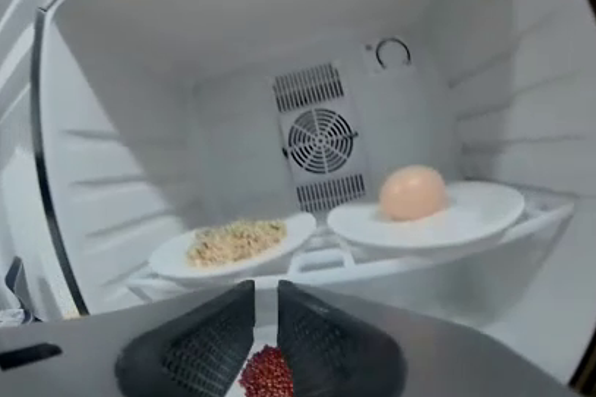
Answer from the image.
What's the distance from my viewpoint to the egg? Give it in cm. About 15 centimetres
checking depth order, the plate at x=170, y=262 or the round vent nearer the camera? The plate
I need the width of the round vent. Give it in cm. About 8 centimetres
